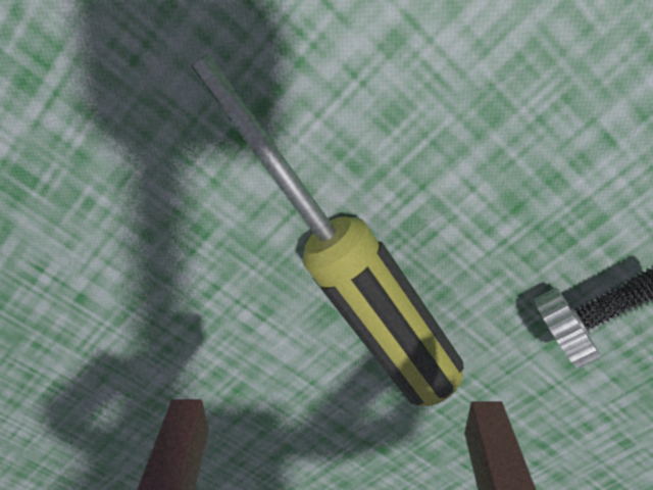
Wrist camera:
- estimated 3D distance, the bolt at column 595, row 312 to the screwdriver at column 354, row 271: 7.5 centimeters.
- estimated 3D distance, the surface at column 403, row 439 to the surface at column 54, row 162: 15.8 centimeters.
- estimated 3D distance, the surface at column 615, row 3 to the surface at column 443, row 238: 7.4 centimeters.
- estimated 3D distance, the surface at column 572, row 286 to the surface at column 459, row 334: 3.9 centimeters.
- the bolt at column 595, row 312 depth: 15.8 centimeters.
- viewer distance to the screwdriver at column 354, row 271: 14.3 centimeters.
